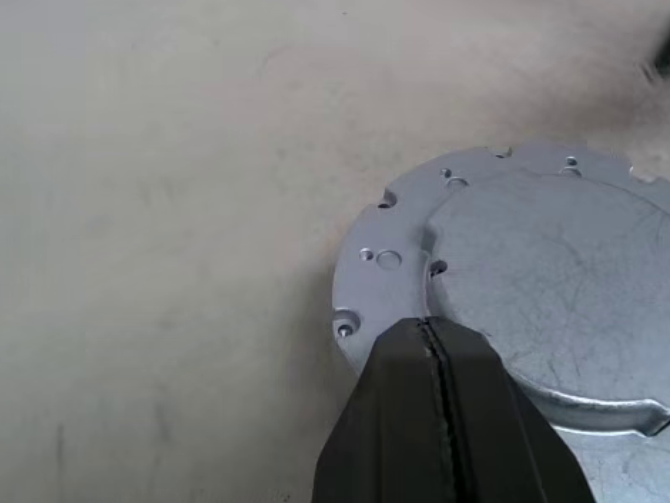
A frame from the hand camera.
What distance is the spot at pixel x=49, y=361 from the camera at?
About 13.5 centimetres.
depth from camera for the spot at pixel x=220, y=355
About 13.8 centimetres.
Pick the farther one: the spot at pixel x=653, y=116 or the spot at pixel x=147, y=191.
The spot at pixel x=653, y=116.
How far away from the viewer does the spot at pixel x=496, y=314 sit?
About 10.0 centimetres.
